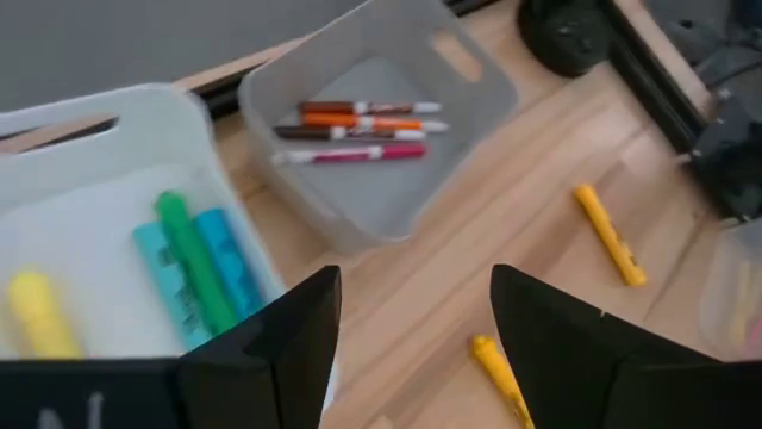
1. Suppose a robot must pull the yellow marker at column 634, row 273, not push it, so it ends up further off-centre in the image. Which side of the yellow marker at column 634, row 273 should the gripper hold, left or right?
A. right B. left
A. right
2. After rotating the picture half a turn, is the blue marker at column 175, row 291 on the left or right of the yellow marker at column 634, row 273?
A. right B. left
A. right
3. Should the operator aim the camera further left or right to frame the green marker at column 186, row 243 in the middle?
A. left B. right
A. left
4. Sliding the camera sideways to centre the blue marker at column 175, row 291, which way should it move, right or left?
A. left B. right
A. left
